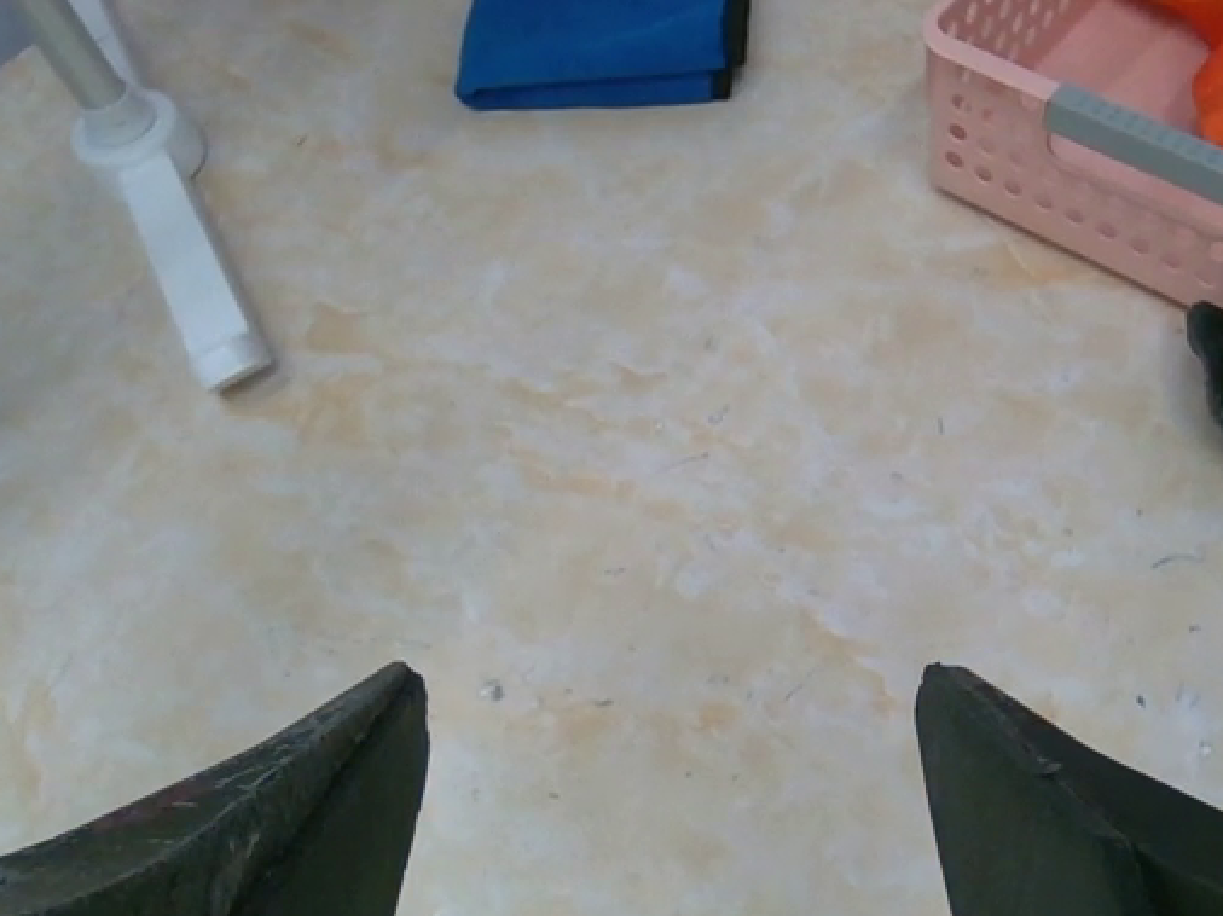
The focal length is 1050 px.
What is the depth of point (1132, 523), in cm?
39.8
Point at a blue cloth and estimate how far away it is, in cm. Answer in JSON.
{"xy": [605, 30], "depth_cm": 53.1}
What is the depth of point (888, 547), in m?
0.403
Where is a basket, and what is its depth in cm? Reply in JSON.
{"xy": [1067, 151], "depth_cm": 40.7}
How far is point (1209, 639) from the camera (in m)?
0.373
